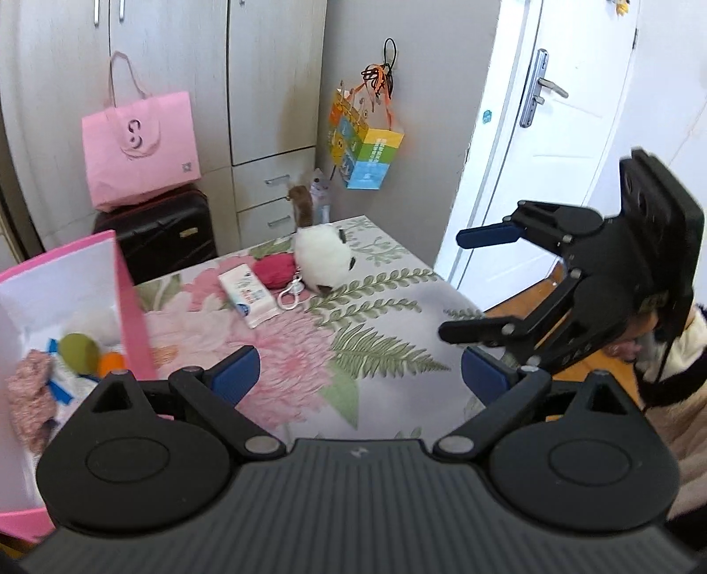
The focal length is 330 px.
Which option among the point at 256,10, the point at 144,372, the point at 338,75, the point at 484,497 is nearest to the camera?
the point at 484,497

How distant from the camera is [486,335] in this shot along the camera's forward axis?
189 mm

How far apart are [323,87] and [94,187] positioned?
83.2 centimetres

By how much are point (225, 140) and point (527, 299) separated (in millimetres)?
1444

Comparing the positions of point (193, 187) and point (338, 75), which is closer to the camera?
point (193, 187)

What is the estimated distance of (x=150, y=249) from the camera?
73.9 centimetres

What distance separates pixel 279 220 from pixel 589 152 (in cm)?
129.1

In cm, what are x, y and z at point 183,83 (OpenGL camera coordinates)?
(-49.6, 53.9, -73.4)

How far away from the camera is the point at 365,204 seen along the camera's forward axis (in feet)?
3.528

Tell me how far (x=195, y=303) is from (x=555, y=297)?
382 mm

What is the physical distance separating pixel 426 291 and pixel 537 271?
1217mm

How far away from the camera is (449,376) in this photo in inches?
13.61

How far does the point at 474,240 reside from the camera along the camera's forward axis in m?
0.266

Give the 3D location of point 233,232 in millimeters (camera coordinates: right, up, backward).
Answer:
(-467, 150, -1178)

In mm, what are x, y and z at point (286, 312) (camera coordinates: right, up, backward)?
(-84, -48, -390)

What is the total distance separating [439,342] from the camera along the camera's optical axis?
380 mm

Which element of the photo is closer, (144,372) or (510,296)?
(144,372)

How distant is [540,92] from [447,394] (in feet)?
2.481

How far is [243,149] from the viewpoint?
100.8cm

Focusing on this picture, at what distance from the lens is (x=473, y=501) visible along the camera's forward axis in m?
0.043

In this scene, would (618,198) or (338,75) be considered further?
(618,198)

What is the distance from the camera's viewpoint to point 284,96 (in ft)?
3.218

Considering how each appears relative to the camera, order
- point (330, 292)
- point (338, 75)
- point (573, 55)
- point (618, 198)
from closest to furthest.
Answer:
point (330, 292) < point (573, 55) < point (338, 75) < point (618, 198)
